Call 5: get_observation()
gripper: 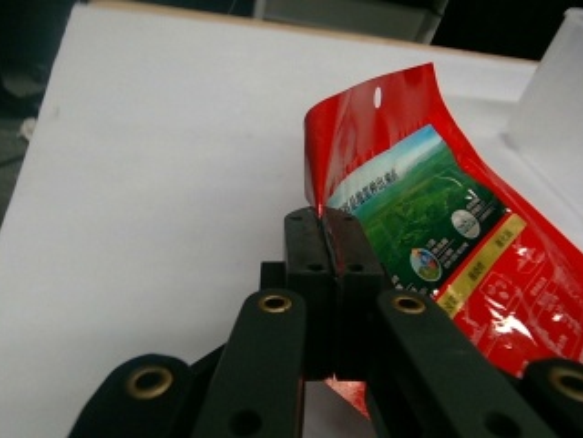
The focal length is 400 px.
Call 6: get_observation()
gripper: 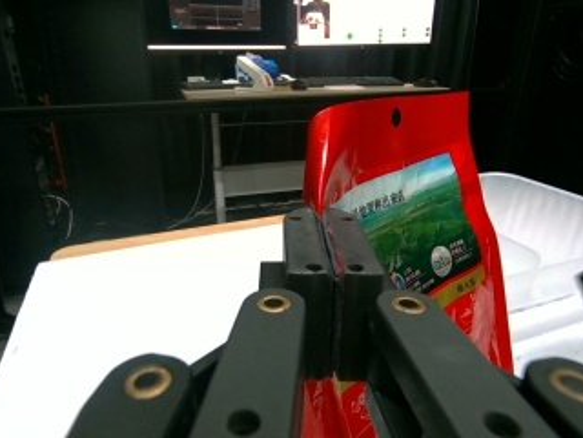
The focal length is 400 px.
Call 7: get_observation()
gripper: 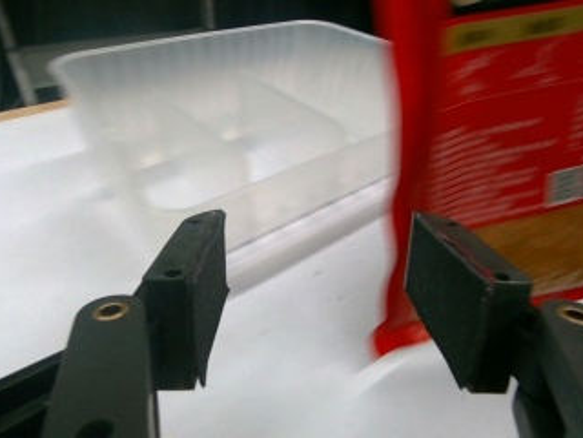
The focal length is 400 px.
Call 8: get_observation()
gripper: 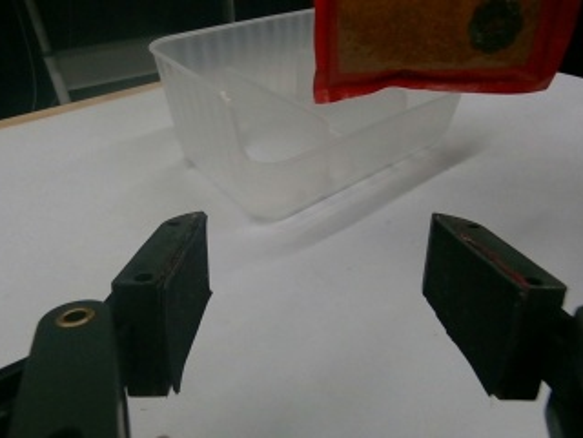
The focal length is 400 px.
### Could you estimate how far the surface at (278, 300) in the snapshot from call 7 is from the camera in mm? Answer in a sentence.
It's about 224mm away.

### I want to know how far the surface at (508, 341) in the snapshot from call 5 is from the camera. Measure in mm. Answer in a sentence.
It's roughly 166mm from the lens.

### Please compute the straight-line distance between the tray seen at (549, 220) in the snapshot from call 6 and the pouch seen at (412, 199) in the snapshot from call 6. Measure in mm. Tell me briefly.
Somewhere around 352mm.

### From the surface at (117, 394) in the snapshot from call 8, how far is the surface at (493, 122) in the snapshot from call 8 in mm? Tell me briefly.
Around 431mm.

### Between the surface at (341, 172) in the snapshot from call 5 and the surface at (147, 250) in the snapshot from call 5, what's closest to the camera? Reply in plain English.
Going with the surface at (341, 172) in the snapshot from call 5.

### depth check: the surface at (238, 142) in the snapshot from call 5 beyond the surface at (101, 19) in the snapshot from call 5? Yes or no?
no

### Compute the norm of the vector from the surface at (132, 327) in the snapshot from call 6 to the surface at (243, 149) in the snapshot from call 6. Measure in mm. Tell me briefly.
1559mm

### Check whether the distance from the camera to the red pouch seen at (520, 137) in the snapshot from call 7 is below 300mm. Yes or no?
yes

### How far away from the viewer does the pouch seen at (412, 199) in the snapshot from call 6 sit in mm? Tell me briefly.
About 166mm from the camera.

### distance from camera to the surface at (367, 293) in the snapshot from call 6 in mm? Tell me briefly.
About 79mm.

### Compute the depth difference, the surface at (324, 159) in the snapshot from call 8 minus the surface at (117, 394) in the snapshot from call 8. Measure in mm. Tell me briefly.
212mm more distance.

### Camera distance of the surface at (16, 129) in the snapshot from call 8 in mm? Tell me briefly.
Somewhere near 369mm.

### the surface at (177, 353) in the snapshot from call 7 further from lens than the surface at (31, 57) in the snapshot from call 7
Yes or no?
no

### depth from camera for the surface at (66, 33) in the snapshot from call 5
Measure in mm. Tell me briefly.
Estimated at 280mm.

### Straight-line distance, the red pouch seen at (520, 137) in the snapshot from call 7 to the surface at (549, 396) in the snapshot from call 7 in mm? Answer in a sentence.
The distance is about 108mm.

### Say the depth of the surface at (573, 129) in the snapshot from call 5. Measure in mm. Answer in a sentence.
It's roughly 265mm from the lens.

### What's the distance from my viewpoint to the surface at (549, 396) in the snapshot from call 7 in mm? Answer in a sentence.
Its depth is about 63mm.

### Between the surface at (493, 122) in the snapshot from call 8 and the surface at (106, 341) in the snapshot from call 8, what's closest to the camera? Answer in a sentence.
The surface at (106, 341) in the snapshot from call 8 is nearer.

